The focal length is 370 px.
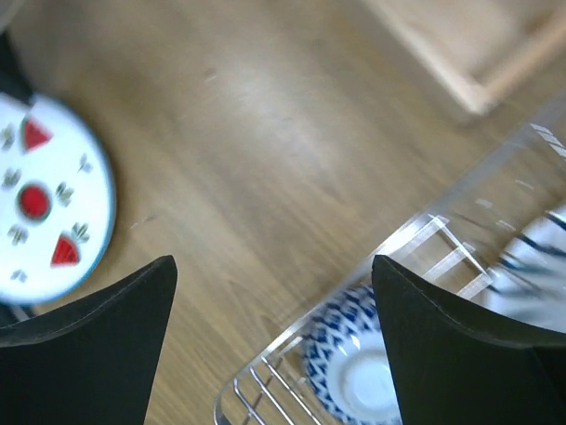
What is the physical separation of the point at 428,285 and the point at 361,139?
244mm

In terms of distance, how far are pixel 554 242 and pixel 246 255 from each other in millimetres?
261

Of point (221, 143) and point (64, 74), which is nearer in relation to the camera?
point (221, 143)

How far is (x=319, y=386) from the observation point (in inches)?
10.78

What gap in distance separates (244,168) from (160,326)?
234 mm

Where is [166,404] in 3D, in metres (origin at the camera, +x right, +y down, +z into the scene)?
(-0.117, 0.194, 0.366)

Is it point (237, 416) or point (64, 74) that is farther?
point (64, 74)

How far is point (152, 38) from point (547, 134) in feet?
1.237

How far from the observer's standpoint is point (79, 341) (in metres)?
0.081

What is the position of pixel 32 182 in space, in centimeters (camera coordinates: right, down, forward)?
(-25.5, -3.0, 37.1)

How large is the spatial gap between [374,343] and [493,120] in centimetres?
21.9

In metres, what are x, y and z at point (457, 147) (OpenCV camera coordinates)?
(0.155, -0.058, 0.320)

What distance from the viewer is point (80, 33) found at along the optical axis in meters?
0.375

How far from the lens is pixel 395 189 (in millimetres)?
329

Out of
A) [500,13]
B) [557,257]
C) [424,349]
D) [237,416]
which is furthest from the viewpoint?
[237,416]

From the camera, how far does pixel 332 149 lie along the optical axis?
33.7 centimetres

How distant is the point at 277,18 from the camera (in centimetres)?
34.3

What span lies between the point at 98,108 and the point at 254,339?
0.281 m

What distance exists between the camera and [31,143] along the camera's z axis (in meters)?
0.370

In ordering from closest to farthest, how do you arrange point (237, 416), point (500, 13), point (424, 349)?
point (424, 349) → point (500, 13) → point (237, 416)

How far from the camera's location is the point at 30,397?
66 mm

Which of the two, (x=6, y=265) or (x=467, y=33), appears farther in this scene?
(x=6, y=265)

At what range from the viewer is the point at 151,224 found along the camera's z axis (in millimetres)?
365
